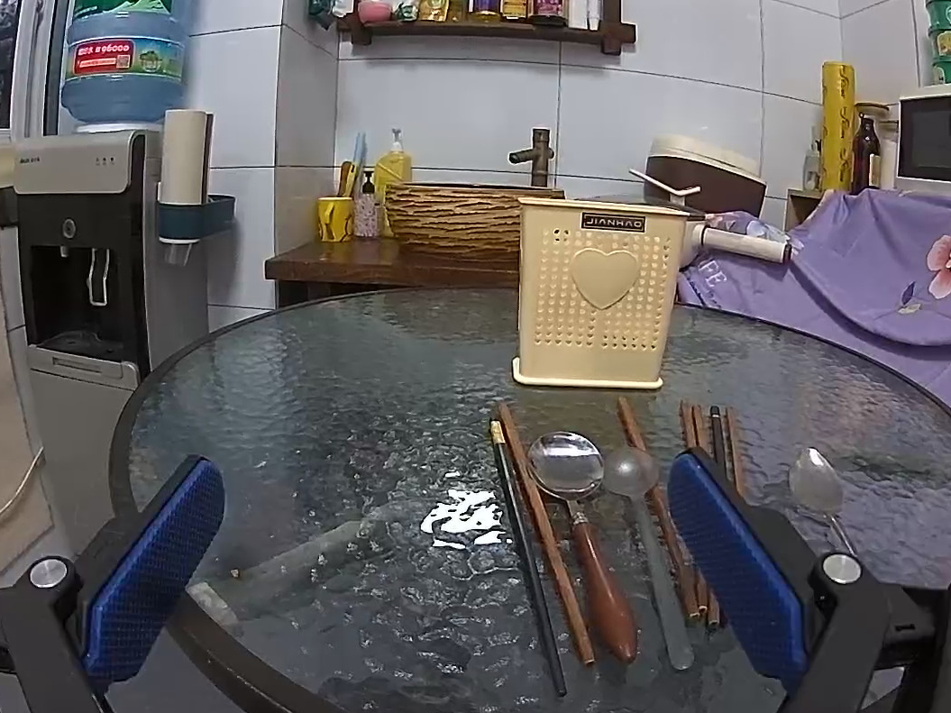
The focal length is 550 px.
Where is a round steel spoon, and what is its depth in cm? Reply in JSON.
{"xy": [566, 464], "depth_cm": 30.5}
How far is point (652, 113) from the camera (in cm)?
136.2
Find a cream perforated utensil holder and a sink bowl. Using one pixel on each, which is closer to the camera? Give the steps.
Cream perforated utensil holder: pixel (596, 265), depth ≈ 44.1 cm
Sink bowl: pixel (466, 221), depth ≈ 103.4 cm
Comparison: 44.1 < 103.4
Answer: cream perforated utensil holder
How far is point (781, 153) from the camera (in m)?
1.345
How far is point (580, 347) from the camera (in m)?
0.462
